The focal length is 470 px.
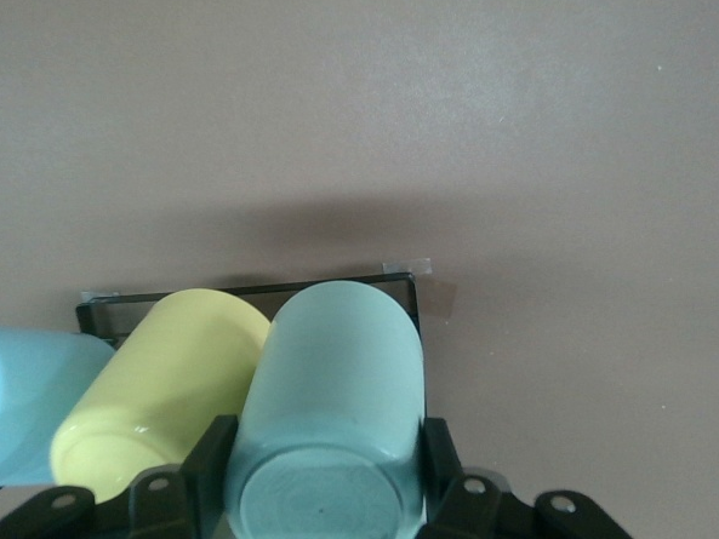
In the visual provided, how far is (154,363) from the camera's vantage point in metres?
0.18

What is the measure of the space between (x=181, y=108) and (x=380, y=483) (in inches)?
9.95

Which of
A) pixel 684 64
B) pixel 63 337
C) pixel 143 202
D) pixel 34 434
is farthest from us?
pixel 143 202

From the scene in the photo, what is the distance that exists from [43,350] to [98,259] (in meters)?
0.13

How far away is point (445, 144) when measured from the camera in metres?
0.28

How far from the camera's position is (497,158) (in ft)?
0.92

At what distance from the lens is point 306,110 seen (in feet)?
0.93

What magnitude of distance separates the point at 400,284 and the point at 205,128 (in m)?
0.16

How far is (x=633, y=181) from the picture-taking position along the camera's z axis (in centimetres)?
27.7

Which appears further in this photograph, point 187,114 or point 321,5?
point 187,114

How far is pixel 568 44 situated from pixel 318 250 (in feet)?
0.62

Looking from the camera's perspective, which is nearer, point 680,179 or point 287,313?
point 287,313

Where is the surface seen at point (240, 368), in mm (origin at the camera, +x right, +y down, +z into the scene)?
(-50, 42, 198)

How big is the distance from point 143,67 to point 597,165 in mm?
279

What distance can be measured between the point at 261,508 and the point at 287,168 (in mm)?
208

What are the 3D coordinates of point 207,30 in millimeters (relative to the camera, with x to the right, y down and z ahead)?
(-89, -141, 275)

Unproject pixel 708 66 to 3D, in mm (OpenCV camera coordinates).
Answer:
(195, -114, 258)

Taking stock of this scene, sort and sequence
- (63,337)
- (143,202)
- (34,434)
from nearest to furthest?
(34,434), (63,337), (143,202)

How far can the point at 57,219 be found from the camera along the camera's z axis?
31.3cm

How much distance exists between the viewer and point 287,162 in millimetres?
291

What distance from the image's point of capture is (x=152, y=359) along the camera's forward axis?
0.590ft

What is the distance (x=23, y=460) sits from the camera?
19.0 centimetres

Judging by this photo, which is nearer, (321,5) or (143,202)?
(321,5)
